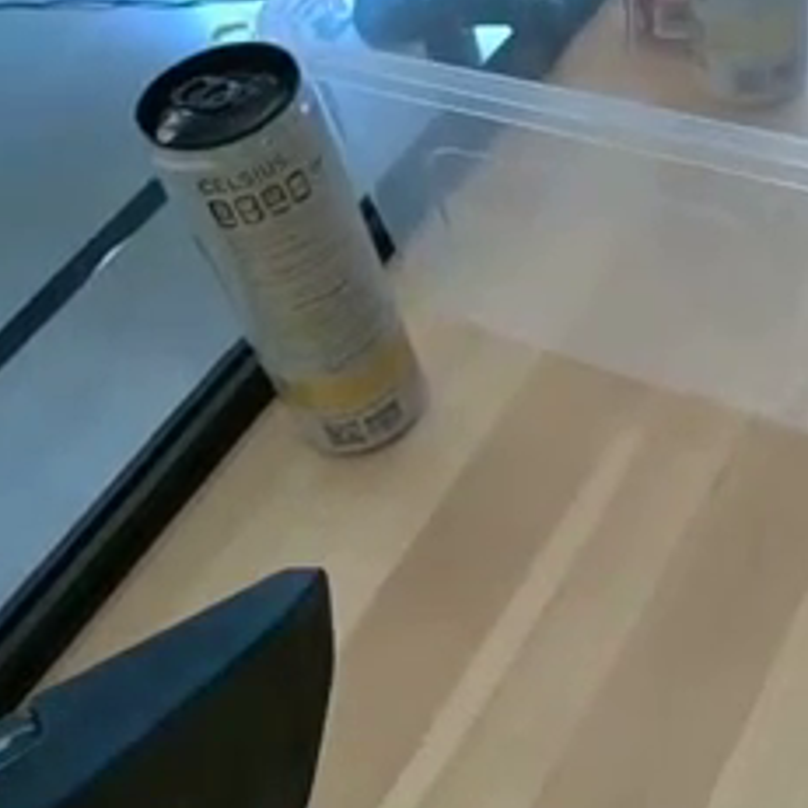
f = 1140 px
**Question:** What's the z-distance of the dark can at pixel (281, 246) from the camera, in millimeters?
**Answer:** 374

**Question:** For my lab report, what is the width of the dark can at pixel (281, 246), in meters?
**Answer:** 0.052

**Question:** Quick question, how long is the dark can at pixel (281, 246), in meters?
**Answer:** 0.160

